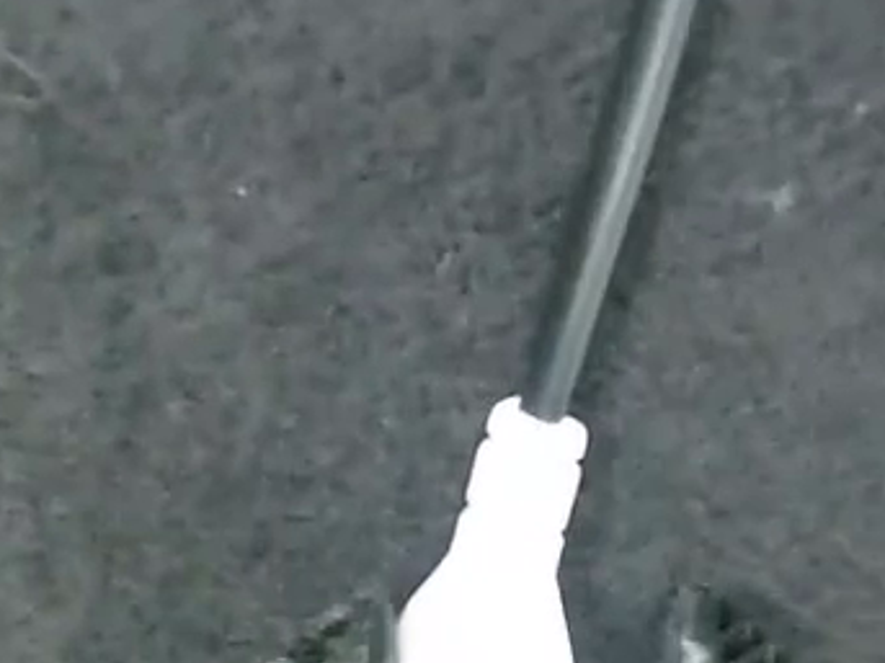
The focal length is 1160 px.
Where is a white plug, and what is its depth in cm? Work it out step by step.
Location: (486, 656)
Edges: (399, 642), (571, 658)
Size in the image = √((571 - 399)² + (658 - 642)²) = 173 px
Physical size ≈ 1.8 cm
Distance from the camera = focal length × physical size / size in the image = 1160 × 1.8 / 173 = 12.1 cm
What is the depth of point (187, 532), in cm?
11.7
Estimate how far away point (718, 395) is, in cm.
11.1
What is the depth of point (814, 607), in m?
0.122
